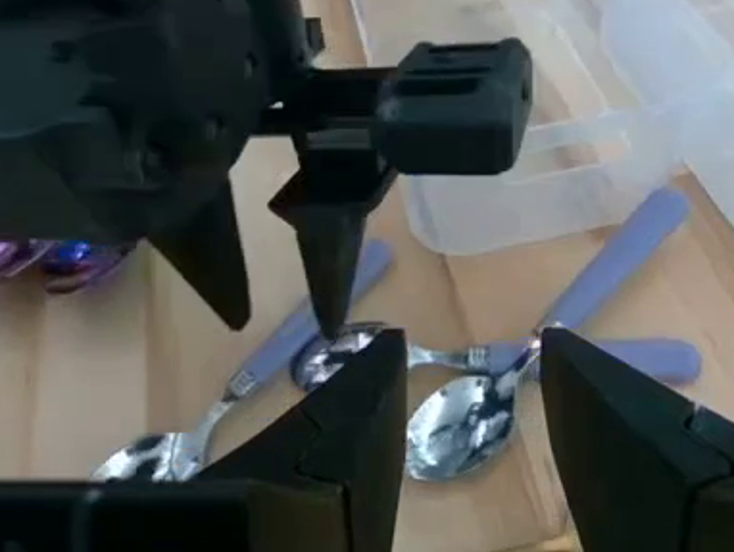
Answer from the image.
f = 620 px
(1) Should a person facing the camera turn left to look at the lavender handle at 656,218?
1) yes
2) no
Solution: 1)
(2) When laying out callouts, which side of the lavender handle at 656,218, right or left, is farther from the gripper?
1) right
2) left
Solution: 1)
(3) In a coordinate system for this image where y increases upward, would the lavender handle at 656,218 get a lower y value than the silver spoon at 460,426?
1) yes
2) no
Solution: 2)
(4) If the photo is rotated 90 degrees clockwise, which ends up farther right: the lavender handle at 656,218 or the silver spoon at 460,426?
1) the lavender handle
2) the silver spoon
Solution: 1)
